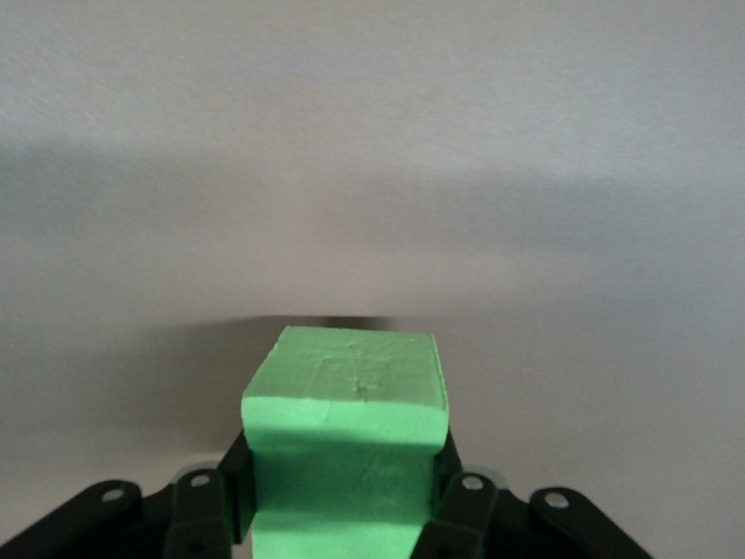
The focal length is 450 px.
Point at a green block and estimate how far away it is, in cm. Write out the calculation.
Position in the image: (345, 407)
Opposite edges: (249, 443), (444, 443)
Apparent size = 444 - 249 = 195 px
True size ≈ 5.6 cm
Depth = focal length · true size / apparent size = 450 · 5.6 / 195 = 12.9 cm
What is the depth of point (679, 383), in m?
0.25
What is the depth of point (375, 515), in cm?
13.5
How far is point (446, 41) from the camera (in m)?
0.18
